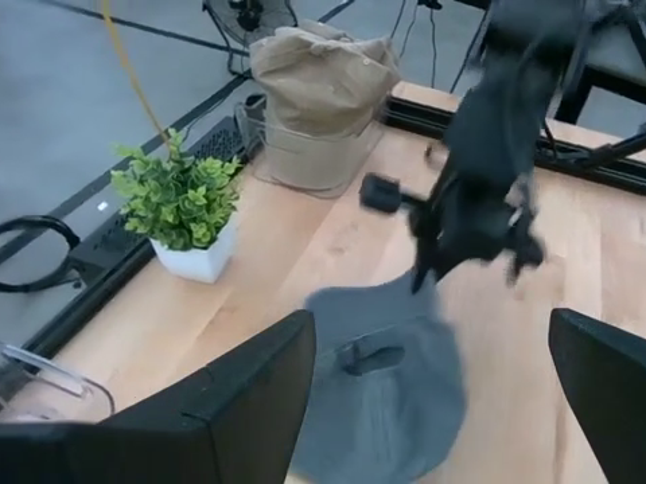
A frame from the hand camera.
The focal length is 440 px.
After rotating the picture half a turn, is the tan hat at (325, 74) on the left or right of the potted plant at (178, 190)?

left

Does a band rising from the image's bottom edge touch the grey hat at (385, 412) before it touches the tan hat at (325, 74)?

yes

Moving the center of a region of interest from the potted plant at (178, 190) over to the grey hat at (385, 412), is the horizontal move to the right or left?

right

